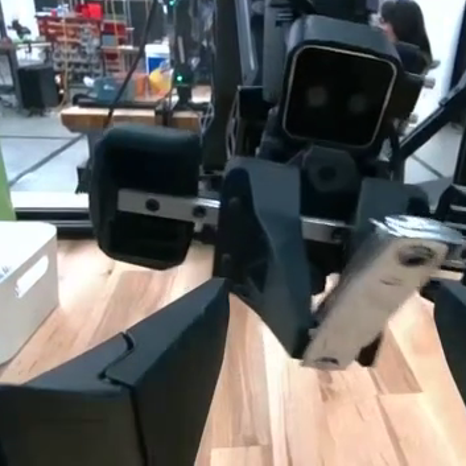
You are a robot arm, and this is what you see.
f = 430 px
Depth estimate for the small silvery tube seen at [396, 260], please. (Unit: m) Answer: It's 0.097 meters away.
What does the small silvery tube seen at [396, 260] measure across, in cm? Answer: 1.7 centimeters, roughly.
